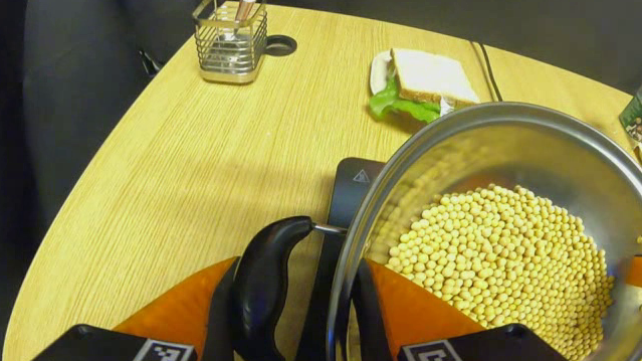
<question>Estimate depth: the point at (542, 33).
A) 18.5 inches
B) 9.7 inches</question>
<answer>A)</answer>
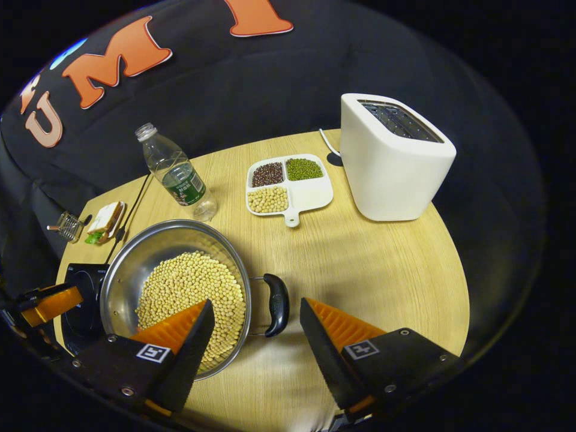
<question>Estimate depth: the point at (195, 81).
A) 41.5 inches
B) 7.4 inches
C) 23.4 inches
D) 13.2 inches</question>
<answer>D)</answer>
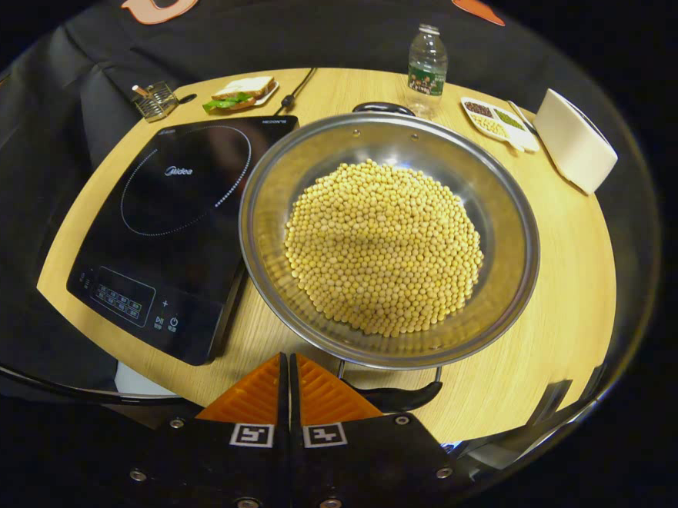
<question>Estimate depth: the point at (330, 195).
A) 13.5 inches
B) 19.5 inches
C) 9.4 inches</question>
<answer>C)</answer>
